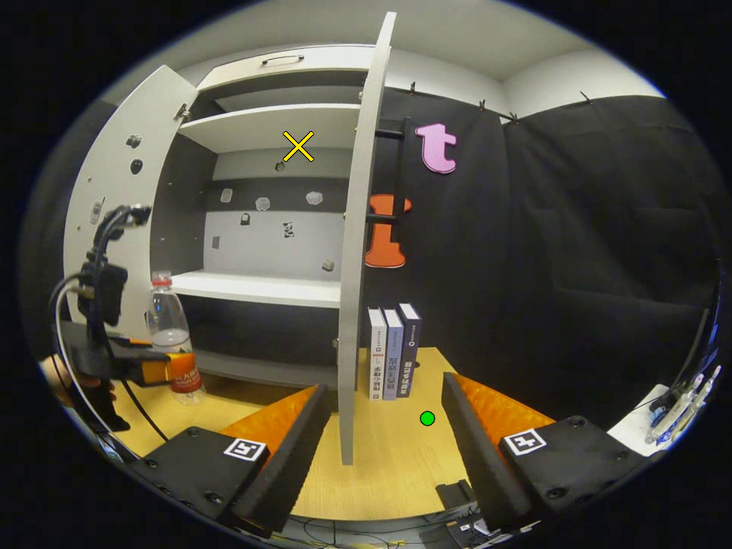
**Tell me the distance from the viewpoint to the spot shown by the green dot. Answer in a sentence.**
It's about 52.2 centimetres away.

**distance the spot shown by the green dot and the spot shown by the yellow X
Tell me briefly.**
Straight line: 99.6 centimetres.

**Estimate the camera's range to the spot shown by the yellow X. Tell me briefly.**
About 67.7 centimetres from the camera.

